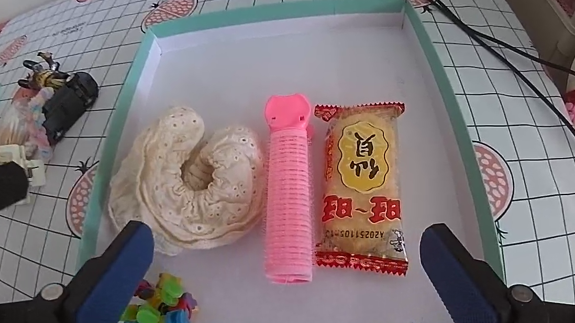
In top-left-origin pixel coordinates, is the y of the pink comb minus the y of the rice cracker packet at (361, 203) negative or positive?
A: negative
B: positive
A
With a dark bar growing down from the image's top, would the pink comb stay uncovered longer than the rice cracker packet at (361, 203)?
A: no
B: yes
A
